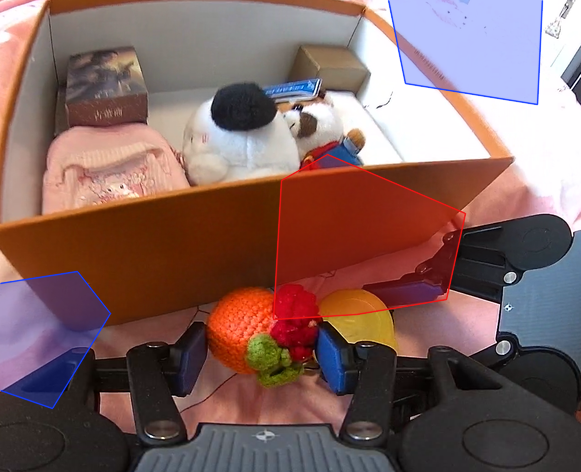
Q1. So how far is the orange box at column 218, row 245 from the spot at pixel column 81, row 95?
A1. 0.140 m

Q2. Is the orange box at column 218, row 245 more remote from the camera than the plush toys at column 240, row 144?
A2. no

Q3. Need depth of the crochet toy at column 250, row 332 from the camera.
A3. 0.141 m

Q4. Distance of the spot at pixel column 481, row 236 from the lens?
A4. 0.172 m

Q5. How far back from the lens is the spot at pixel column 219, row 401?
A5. 0.173 m

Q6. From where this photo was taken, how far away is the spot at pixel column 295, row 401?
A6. 0.184 m

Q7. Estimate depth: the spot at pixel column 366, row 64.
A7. 0.310 m

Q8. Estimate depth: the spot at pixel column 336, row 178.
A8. 0.130 m

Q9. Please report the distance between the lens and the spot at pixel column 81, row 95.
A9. 0.176 m

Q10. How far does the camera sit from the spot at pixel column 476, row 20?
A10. 0.812 m

